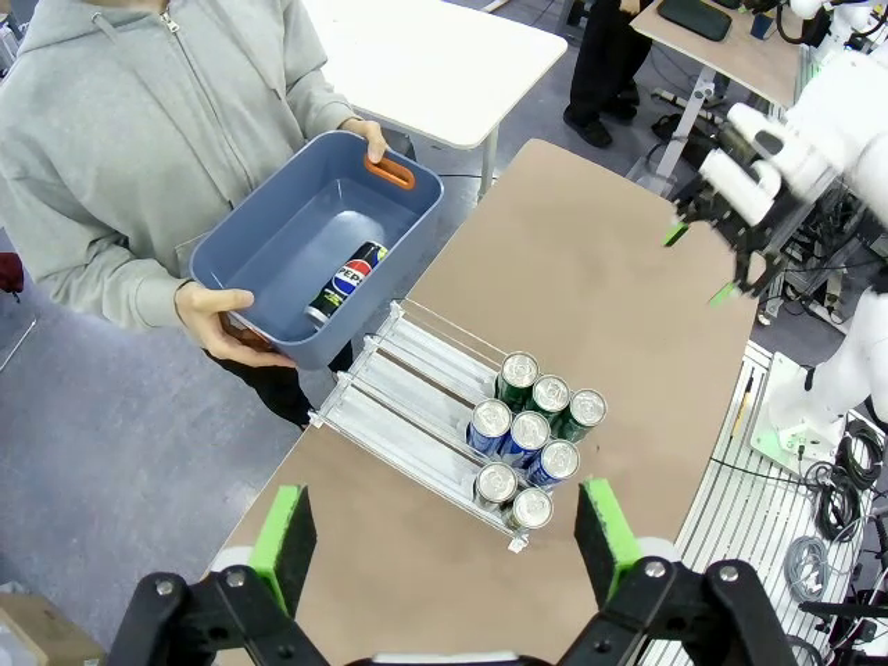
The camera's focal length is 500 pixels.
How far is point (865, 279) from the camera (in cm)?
195.7
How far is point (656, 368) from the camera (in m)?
0.819
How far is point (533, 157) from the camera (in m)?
1.024
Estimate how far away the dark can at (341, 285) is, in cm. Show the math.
True size: about 12.7 cm
Edges: (311, 319), (378, 245)
Size in the image = sqrt((378 - 311)^2 + (319 - 245)^2) = 100 px
Distance from the camera = focal length * true size / size in the image = 500 * 12.7 / 100 = 63.5 cm
